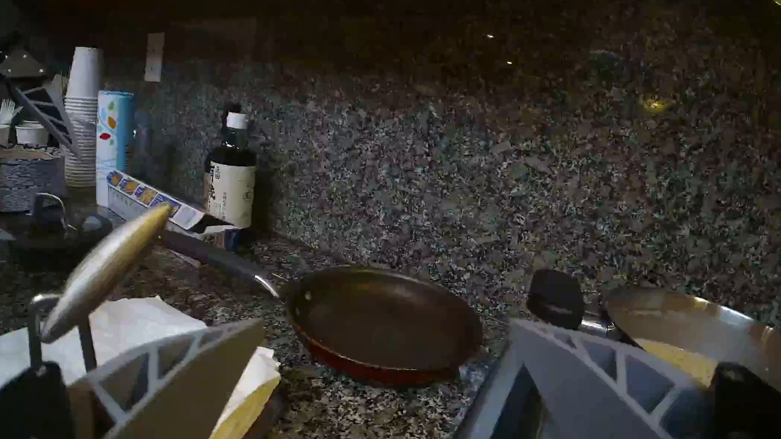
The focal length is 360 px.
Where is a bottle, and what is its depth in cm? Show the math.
Position in the image: (229, 164)
Endpoints: (205, 172), (254, 176)
Size in the image = sqrt((254 - 205)**2 + (176 - 172)**2) = 49 px
Real size ~ 7.5 cm
Distance from the camera = focal length * real size / size in the image = 360 * 7.5 / 49 = 55.1 cm
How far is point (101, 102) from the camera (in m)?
0.58
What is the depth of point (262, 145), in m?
0.64
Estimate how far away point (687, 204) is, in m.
0.36
